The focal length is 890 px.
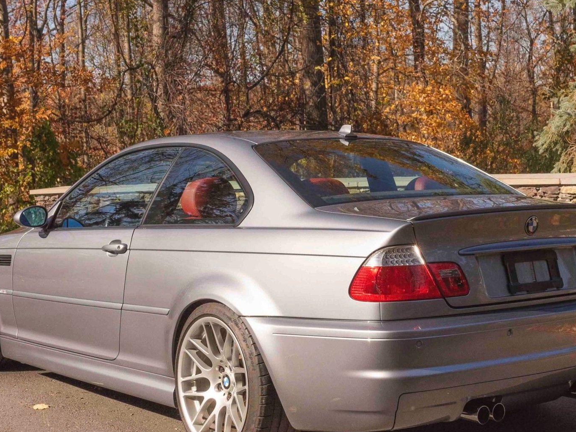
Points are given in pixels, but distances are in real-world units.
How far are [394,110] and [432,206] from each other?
48.1ft

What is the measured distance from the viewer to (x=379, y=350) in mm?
3543

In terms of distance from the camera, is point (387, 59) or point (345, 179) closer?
point (345, 179)

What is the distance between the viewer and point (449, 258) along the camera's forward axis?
3.70 metres

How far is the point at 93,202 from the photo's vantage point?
18.0ft

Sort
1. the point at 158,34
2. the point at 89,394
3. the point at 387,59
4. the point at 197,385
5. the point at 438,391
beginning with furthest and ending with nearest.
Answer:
the point at 387,59 → the point at 158,34 → the point at 89,394 → the point at 197,385 → the point at 438,391

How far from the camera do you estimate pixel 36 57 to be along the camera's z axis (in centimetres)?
1774

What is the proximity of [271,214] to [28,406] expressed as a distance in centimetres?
225

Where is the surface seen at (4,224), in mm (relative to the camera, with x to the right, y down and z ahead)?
(-5132, 148, 16218)

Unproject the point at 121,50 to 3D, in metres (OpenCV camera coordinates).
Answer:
(-3.07, -3.04, 16.33)

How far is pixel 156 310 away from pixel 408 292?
1489mm

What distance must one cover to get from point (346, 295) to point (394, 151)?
1.55 metres

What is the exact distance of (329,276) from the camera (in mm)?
3744

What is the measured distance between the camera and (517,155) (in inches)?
681

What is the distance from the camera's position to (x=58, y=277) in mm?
5357

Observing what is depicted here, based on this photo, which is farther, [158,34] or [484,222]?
[158,34]

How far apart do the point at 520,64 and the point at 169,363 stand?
103 feet

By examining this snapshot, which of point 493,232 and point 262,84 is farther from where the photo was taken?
point 262,84

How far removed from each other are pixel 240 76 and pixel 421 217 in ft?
38.5

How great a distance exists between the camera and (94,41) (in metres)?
37.3

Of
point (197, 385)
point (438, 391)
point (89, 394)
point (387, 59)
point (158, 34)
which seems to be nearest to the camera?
point (438, 391)

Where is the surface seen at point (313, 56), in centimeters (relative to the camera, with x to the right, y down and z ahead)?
(44, -269, 1494)

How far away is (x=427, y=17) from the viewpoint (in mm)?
19064
